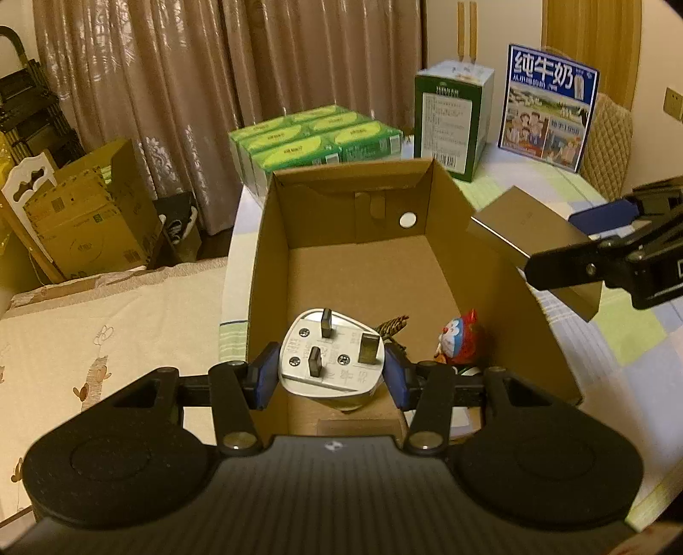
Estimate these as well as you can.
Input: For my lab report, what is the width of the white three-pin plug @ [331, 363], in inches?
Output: About 1.9 in, judging by the image.
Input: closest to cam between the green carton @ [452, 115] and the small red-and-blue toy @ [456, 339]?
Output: the small red-and-blue toy
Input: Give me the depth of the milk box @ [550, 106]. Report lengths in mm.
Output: Roughly 540 mm.
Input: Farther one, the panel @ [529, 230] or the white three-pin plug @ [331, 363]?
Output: Farther: the panel
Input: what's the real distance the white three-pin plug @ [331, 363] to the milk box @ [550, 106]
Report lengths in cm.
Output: approx 77.2 cm
